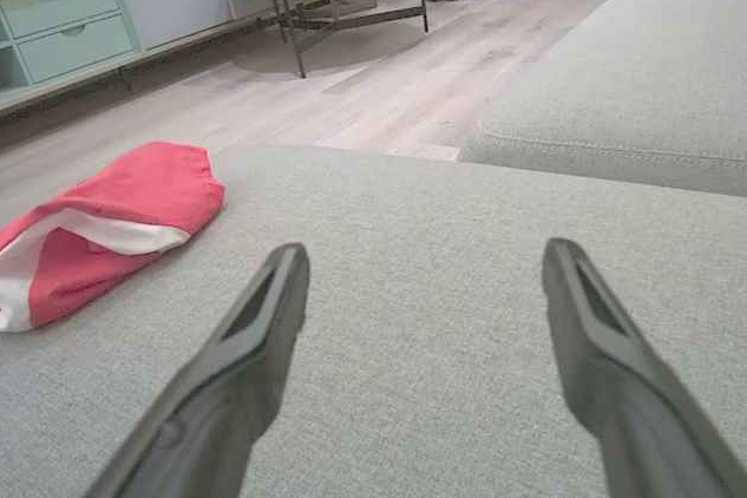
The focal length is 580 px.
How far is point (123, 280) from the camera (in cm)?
41.7
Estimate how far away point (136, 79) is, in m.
2.563
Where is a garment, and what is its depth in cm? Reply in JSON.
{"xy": [99, 233], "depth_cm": 39.8}
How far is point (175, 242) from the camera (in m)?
0.424
